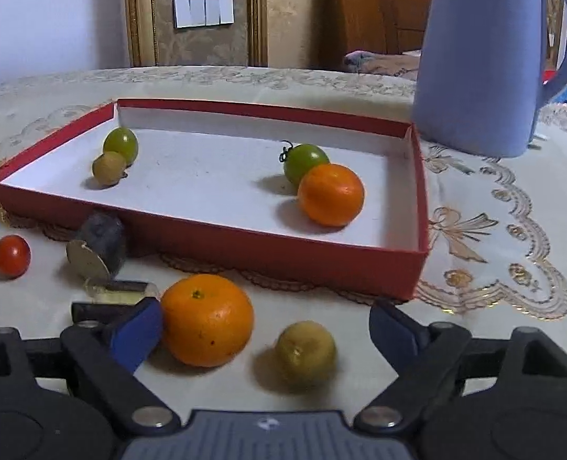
Q1. What's the range from the camera to the spot at pixel (30, 153)?
[a] 14 centimetres
[b] 29 centimetres
[c] 6 centimetres
[d] 61 centimetres
A1. b

Q2. From this vantage point, how far off is the spot at pixel (8, 110)?
[a] 23 centimetres
[b] 35 centimetres
[c] 51 centimetres
A2. c

Q3. Is the distance from the camera to the spot at pixel (478, 67) greater than the distance to the spot at pixel (430, 316)?
[a] No
[b] Yes
A3. b

Q4. I'm checking: the spot at pixel (196, 227) further than 9 centimetres from the camera?
[a] Yes
[b] No
A4. a

